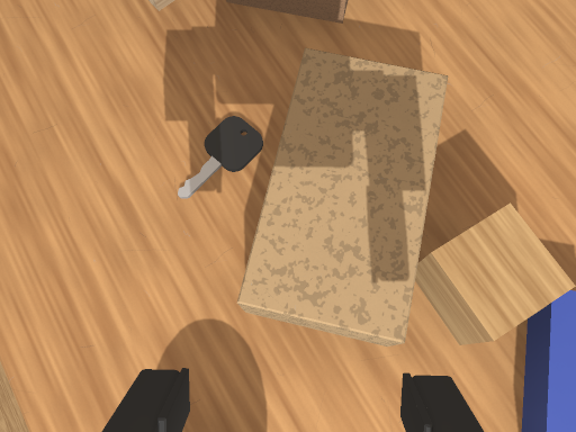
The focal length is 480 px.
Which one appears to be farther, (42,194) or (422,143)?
(42,194)

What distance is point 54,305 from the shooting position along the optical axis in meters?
0.249

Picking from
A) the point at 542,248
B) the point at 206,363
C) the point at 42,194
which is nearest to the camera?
the point at 542,248

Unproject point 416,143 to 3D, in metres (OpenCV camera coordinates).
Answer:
(0.061, -0.034, 0.228)

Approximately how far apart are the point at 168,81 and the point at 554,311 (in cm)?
23.8

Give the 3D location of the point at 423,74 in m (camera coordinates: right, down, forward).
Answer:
(0.067, -0.070, 0.239)

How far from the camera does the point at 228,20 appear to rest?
299mm

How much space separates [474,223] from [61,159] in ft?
0.758

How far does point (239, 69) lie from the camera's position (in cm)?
28.9

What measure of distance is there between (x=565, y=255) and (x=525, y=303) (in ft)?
0.227

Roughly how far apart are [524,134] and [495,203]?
0.152 feet

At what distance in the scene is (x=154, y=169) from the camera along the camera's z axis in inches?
10.65

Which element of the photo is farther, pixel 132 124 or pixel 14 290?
pixel 132 124

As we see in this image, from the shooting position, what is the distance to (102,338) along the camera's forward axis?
0.800 feet

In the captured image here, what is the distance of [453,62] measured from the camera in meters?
0.289

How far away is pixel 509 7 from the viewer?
0.300m

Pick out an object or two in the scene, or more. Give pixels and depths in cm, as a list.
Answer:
- box (347, 199): 22.0 cm
- key (225, 152): 26.9 cm
- block (551, 368): 21.5 cm
- cube (491, 278): 20.7 cm

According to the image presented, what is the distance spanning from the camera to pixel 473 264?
8.20 inches
